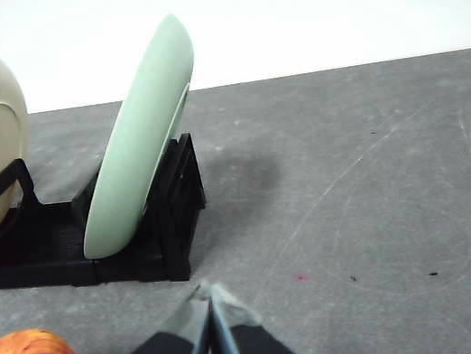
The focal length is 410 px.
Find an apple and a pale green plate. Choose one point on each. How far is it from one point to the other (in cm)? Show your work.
Apple: pixel (26, 351), depth ~ 20.4 cm
Pale green plate: pixel (151, 110), depth ~ 24.6 cm
Gap in the image plane ~ 14.2 cm
Depth gap = 24.6 - 20.4 = 4.2 cm
Distance = sqrt(gap in the image plane**2 + depth gap**2) = sqrt(14.2**2 + 4.2**2) = 14.8 cm
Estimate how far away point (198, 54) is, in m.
0.71
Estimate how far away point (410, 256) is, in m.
0.30
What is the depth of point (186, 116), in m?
0.64
